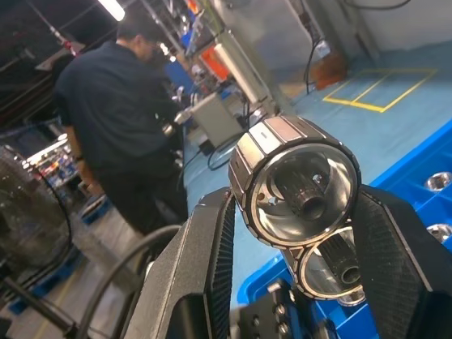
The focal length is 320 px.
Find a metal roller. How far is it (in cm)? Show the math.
Location: (294, 176)
Edges: (271, 118), (321, 240)
Size in pixels = sqrt((321 - 271)**2 + (240 - 118)**2) = 132 px
Real size ~ 4.0 cm
Distance from the camera = focal length * real size / size in pixels = 320 * 4.0 / 132 = 9.7 cm
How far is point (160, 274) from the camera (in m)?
0.06
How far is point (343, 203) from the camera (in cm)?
9.1
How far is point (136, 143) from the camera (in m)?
1.25
